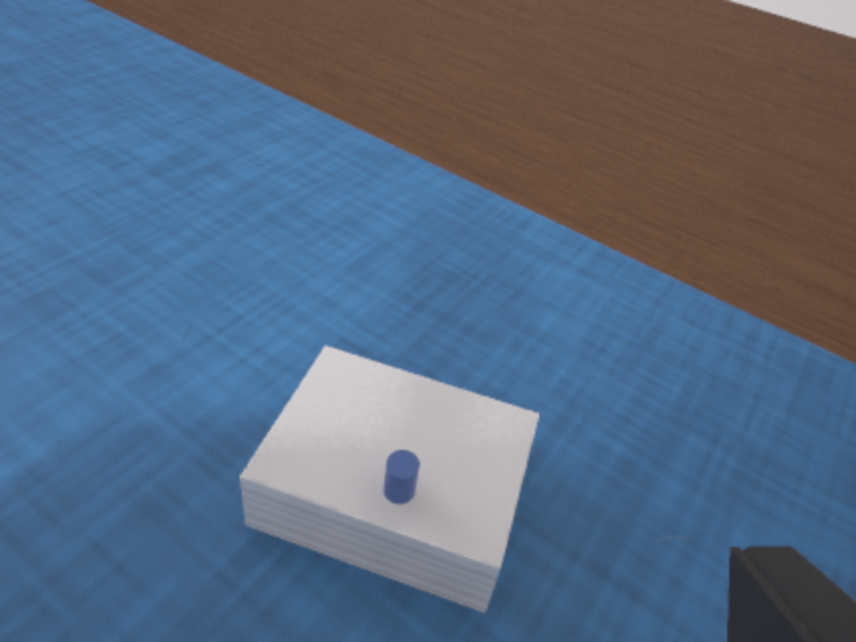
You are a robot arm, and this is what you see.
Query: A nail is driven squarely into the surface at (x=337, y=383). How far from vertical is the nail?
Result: Approx. 0°
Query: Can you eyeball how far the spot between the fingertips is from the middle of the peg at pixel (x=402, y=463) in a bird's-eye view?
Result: Approx. 52 mm
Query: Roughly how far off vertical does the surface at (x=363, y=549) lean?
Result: Approx. 0°
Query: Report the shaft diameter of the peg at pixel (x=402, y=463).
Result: Approx. 8 mm
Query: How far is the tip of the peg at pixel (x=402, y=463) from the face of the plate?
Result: Approx. 10 mm
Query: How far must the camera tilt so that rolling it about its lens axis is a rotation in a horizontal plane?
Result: Approx. 46°
